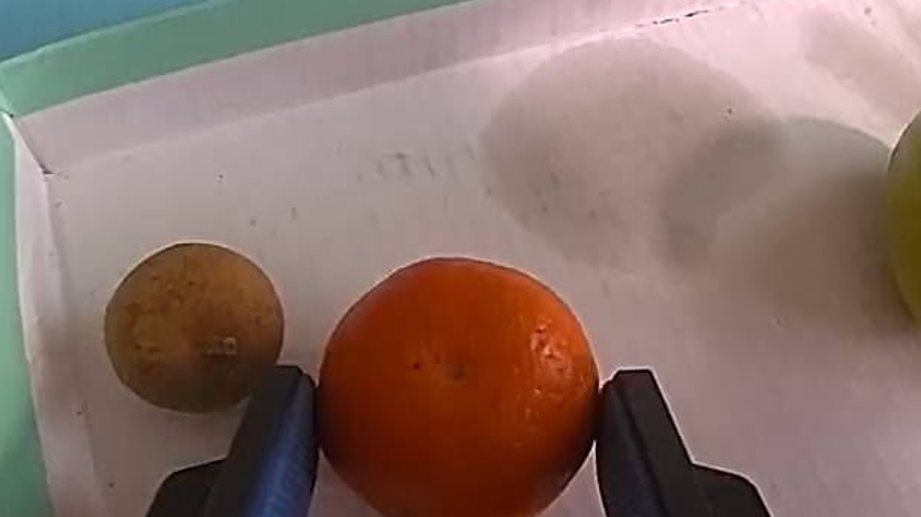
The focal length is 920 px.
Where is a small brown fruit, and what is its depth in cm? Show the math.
Position in the image: (191, 320)
Edge pixels: (194, 244), (194, 411)
Apparent span = 411 - 244 = 167 px
Real span ≈ 2.4 cm
Distance from the camera = focal length * real span / apparent span = 920 * 2.4 / 167 = 13.2 cm
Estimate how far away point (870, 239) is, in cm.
16.5
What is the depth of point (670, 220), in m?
0.164
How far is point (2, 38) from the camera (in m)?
0.174
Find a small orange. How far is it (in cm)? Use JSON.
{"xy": [459, 374], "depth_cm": 11.0}
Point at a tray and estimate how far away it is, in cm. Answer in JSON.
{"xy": [659, 110], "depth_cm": 17.7}
